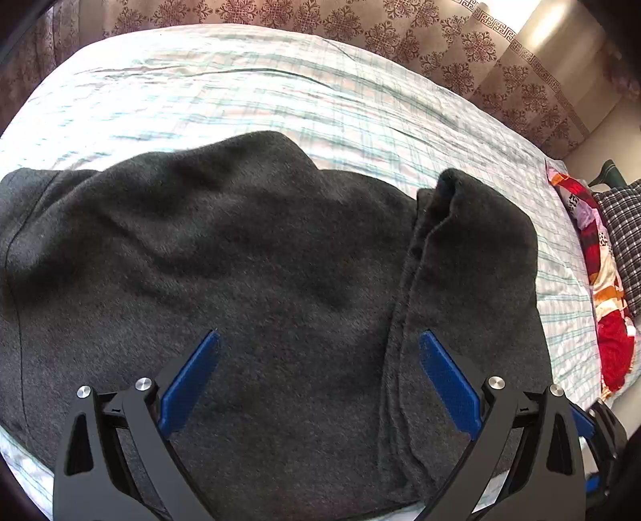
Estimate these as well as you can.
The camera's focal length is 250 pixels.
Query: How much distance separates the camera from the dark grey pants at column 248, row 281?
Result: Looks like 13.4 centimeters.
Query: How far back from the lens is the bed at column 321, row 100?
Result: That's 25.8 centimeters.
Query: Compute the depth of pixel column 417, row 138 in camera coordinates.
Result: Estimated at 28.5 centimeters.
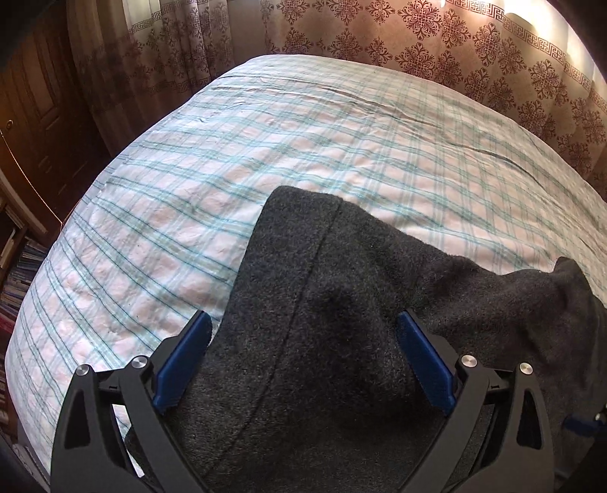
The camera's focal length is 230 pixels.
Query: How much distance separates the camera from pixel column 301, row 113?
Result: Looks like 25.7 centimeters.
Query: How far back from the lens is pixel column 411, row 76?
Result: That's 34.4 centimeters.
Query: Compute the depth of pixel column 386, row 72 in camera coordinates.
Result: Estimated at 34.3 centimeters.
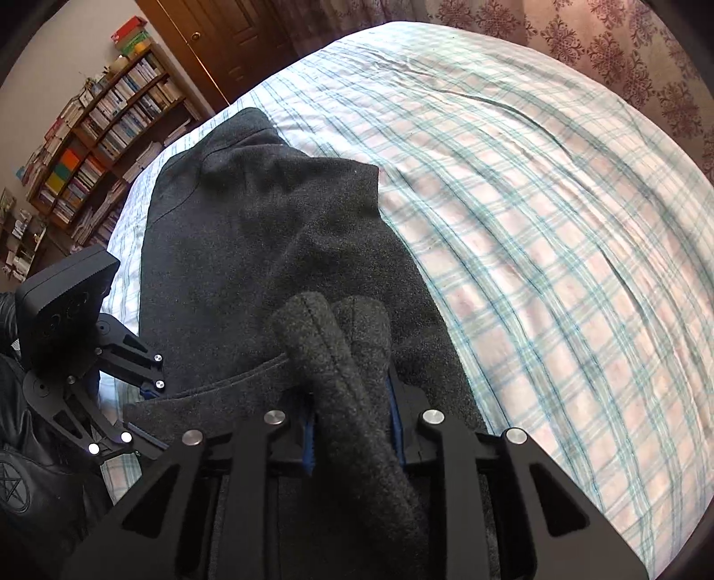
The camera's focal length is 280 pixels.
Query: How much distance separates the camera from the bed at column 557, row 222?
Result: Looks like 16.7 centimeters.
Query: How far back from the lens is pixel column 205, row 147?
Result: That's 29.8 centimeters.
Query: Compute the depth of the dark grey fleece pants at column 267, row 232 in camera coordinates.
Result: Estimated at 21.2 centimeters.
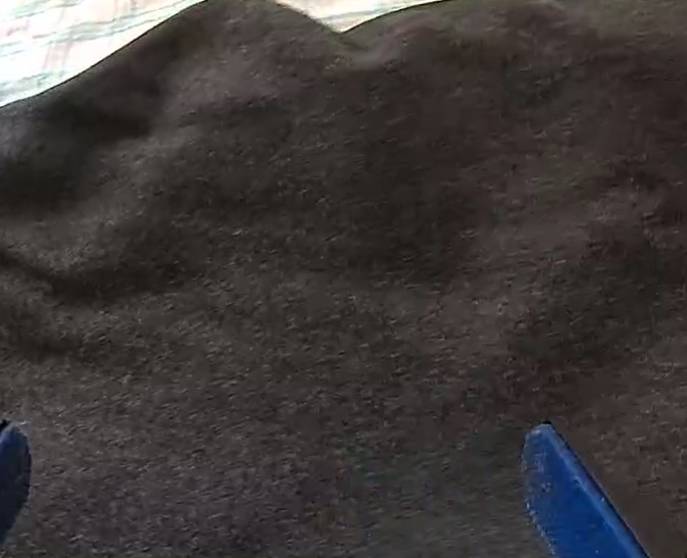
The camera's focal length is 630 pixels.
Query: How much distance separates the camera from pixel column 2, row 489?
Result: Looks like 9.0 centimeters.
Query: How far back from the lens is the dark grey pants at column 330, row 299?
Result: That's 17.4 centimeters.
Query: Compute the depth of pixel column 140, row 288 in camera coordinates.
Result: Estimated at 17.6 centimeters.
